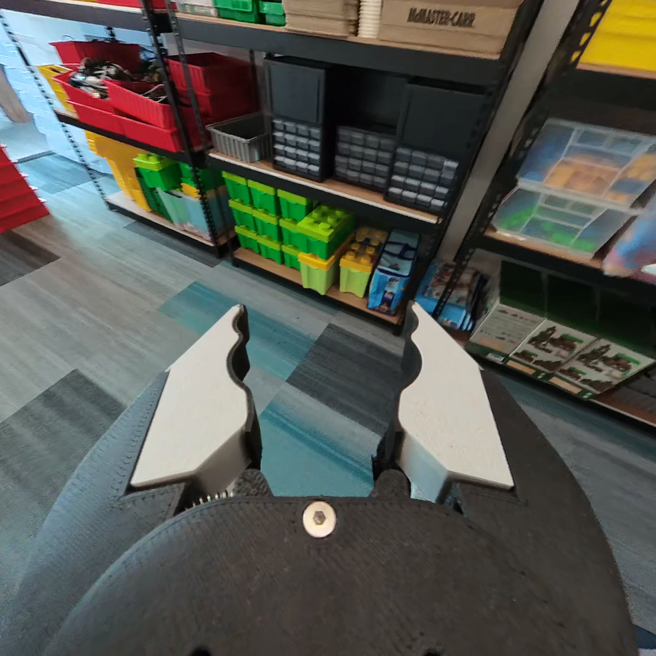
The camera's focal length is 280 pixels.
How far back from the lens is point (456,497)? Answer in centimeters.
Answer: About 5.8 cm.
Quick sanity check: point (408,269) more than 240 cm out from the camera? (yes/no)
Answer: No.
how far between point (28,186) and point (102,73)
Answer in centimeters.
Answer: About 118.5 cm.
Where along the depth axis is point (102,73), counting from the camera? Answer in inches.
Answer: About 57.2 in.
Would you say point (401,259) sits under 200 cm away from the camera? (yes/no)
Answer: Yes.
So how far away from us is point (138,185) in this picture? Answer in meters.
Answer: About 2.015 m.
